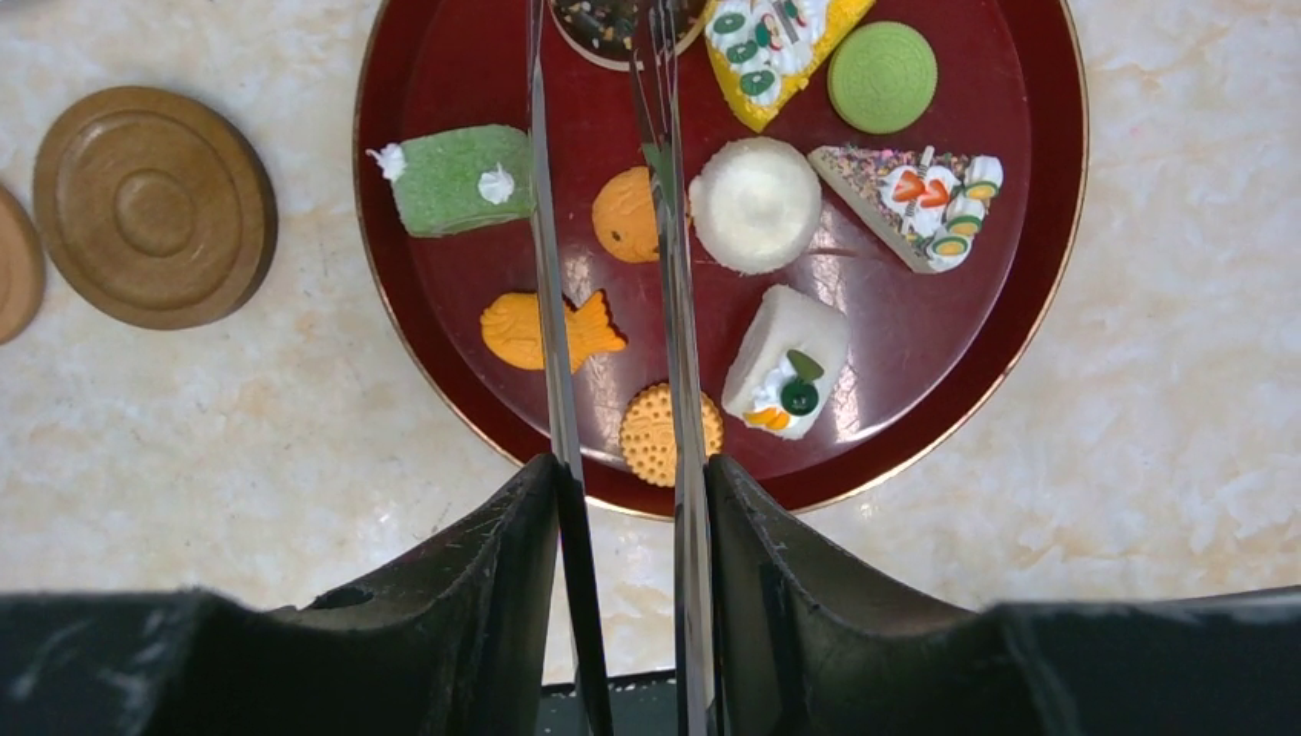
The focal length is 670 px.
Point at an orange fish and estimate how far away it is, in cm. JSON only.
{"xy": [508, 321], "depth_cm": 29.4}
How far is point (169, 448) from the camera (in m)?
0.336
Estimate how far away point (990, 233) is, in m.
0.294
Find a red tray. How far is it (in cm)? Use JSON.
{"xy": [945, 325], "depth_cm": 30.3}
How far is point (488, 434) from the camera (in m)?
0.298
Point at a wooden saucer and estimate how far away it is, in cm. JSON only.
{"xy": [151, 192], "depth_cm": 30.4}
